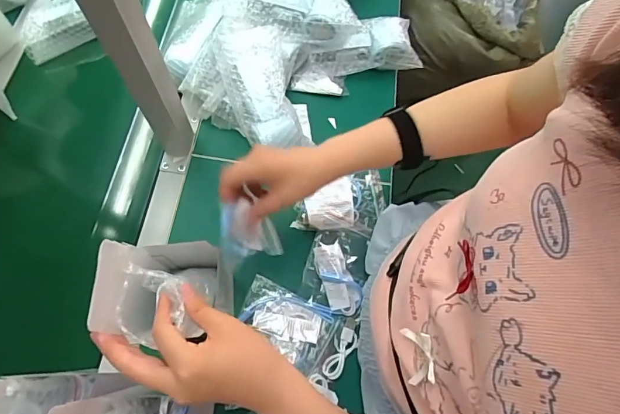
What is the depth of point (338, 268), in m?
0.54
